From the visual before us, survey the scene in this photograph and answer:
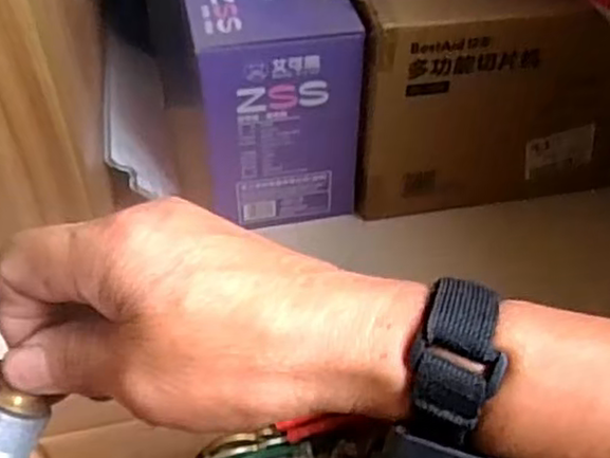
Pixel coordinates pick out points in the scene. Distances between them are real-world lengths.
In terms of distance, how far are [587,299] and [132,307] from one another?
0.908 metres

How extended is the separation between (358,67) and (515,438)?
670 mm

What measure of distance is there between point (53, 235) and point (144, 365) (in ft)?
0.175

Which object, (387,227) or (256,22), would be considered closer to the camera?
(256,22)

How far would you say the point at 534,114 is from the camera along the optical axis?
2.996 ft

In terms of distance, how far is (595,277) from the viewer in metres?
1.013

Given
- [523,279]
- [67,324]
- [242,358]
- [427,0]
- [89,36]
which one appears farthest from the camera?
[523,279]

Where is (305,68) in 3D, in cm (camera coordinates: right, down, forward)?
(0.1, -17.8, 82.8)

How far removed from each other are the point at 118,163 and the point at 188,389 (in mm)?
754

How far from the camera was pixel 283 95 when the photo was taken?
0.846 meters

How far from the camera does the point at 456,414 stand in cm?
21.5

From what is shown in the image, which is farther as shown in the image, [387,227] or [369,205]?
[387,227]

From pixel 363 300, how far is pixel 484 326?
3.8 centimetres

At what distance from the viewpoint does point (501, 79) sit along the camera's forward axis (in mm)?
866

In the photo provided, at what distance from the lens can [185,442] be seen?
0.754 m

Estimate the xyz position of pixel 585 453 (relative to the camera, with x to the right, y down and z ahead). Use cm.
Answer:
(8.0, 6.4, 20.6)

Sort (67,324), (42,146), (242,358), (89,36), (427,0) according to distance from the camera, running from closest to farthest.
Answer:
(242,358), (67,324), (42,146), (427,0), (89,36)

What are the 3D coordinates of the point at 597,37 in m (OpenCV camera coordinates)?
(0.336, -0.220, 0.829)

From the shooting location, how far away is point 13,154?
754 mm

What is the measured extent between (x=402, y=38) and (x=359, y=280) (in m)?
0.618

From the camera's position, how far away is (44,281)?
0.798 ft

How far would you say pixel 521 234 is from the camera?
105.3 centimetres
